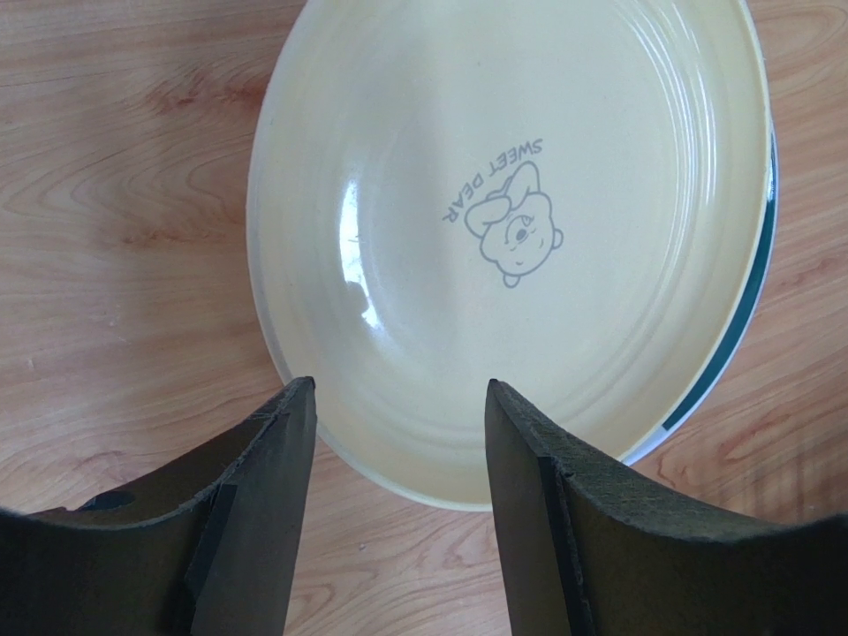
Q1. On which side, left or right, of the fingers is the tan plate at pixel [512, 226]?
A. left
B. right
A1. B

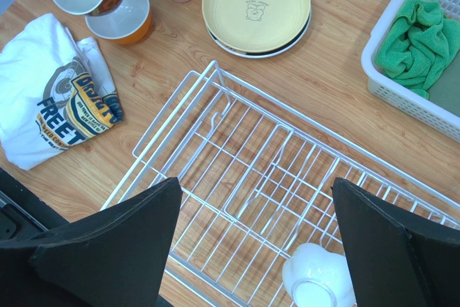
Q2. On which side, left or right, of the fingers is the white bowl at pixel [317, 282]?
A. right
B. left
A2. A

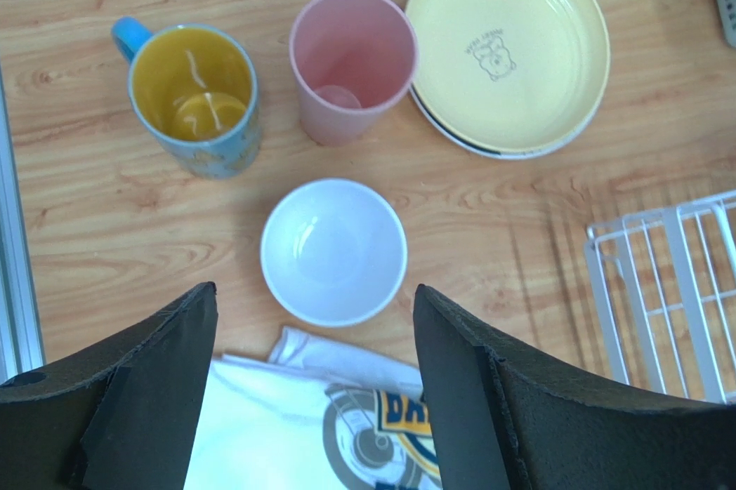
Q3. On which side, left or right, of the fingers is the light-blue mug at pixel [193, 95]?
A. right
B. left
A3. B

